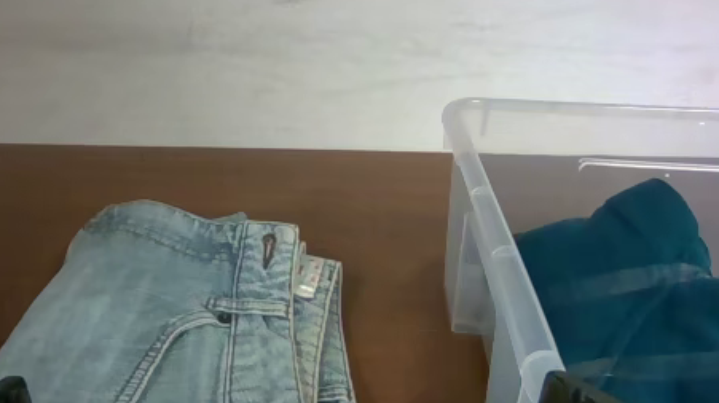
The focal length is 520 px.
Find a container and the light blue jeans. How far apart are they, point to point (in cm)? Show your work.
Container: pixel (549, 155), depth ~ 35.9 cm
Light blue jeans: pixel (172, 352), depth ~ 29.5 cm
Offset in the image plane ~ 27.5 cm
Depth offset = 35.9 - 29.5 = 6.4 cm
Distance = sqrt(offset in the image plane**2 + depth offset**2) = sqrt(27.5**2 + 6.4**2) = 28.2 cm
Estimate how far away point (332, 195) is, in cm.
53.3
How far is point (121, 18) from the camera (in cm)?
57.3
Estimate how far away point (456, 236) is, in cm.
34.5
